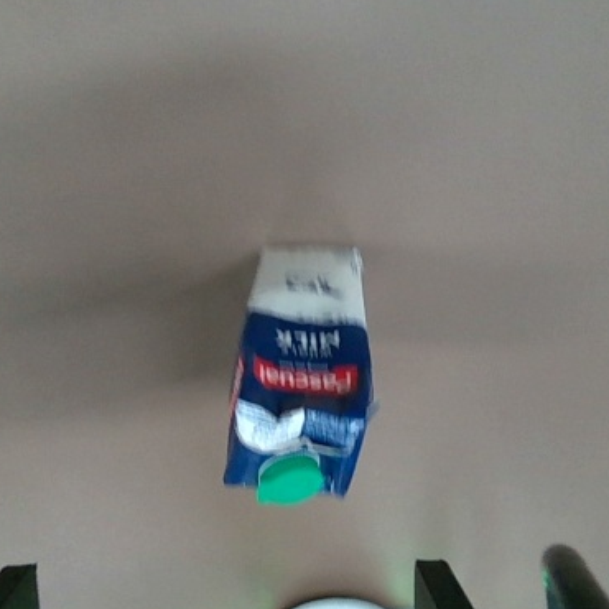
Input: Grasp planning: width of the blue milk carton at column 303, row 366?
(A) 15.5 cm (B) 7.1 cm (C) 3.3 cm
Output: (B)
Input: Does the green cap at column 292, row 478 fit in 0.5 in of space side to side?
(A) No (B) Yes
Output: (A)
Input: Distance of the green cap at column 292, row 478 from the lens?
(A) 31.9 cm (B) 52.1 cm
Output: (A)
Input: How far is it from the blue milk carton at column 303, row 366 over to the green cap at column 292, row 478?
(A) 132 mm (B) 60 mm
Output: (B)
